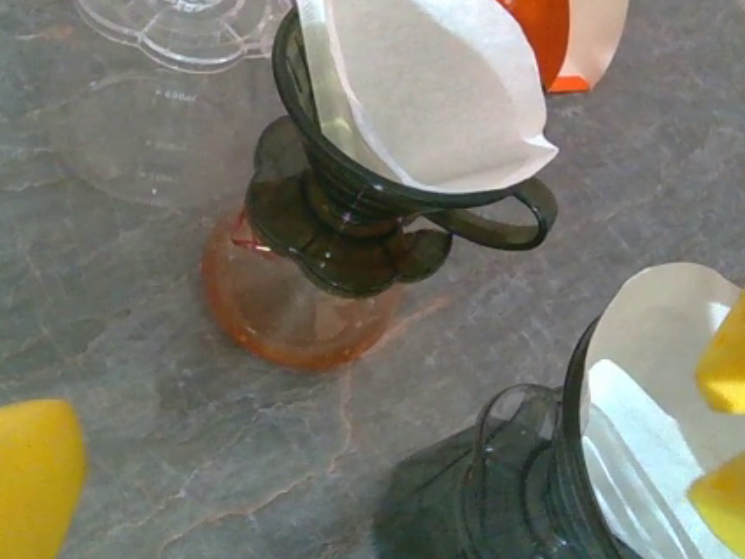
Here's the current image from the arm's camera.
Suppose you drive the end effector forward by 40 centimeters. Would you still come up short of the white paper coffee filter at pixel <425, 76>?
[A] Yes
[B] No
B
